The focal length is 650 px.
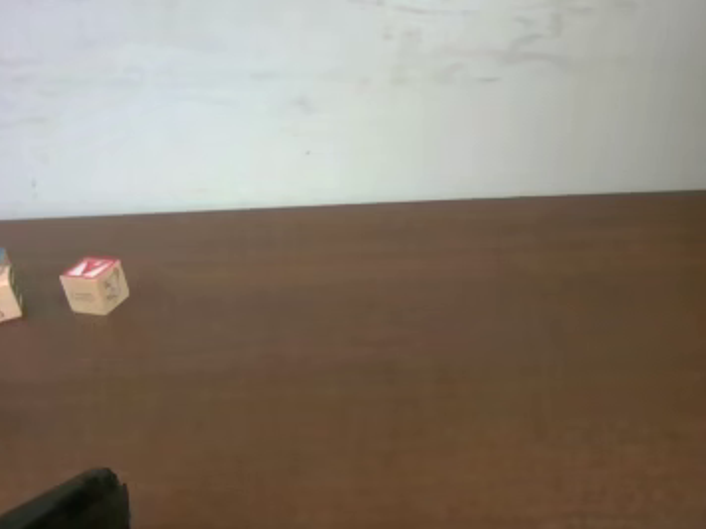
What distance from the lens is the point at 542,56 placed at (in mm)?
559

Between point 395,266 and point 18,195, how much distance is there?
394 millimetres

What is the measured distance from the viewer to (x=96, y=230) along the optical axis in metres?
0.643

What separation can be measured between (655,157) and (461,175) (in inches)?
7.52

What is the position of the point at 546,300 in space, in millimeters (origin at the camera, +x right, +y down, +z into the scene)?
(142, 26, 457)

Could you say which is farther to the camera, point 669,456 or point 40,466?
point 40,466

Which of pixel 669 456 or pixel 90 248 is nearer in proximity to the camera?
pixel 669 456

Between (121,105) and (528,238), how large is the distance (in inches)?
15.27

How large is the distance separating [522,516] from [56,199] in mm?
558

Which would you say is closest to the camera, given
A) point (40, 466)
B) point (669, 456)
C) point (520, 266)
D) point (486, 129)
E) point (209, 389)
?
point (669, 456)

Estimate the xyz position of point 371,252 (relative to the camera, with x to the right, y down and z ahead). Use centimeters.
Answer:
(1.8, -1.0, 55.2)

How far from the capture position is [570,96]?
574mm

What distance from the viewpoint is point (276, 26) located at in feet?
1.866

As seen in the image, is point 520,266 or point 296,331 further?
point 520,266

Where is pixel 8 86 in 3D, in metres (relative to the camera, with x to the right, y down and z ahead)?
(-0.305, -0.160, 0.618)

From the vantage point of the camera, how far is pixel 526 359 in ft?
1.306

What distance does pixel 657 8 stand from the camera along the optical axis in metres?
0.528

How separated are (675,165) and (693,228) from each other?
93 millimetres

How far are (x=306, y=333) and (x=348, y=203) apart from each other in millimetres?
226

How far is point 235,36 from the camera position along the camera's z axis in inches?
22.69

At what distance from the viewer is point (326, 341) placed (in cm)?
44.0

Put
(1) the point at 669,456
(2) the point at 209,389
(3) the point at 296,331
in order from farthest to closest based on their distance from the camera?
(3) the point at 296,331 → (2) the point at 209,389 → (1) the point at 669,456

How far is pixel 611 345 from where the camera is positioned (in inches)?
15.77
